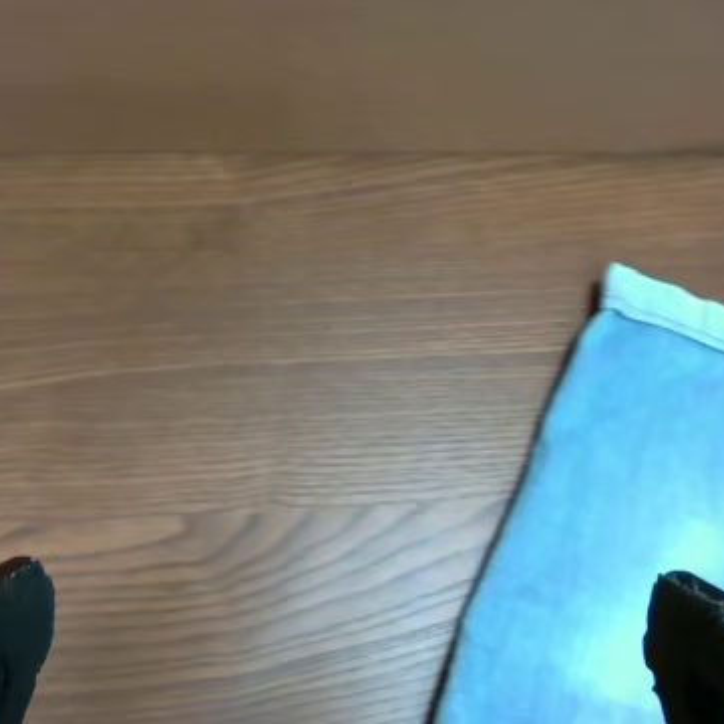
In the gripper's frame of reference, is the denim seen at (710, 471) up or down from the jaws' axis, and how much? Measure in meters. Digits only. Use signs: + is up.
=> -0.162
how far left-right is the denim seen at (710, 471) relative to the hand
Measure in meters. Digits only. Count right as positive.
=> +0.218
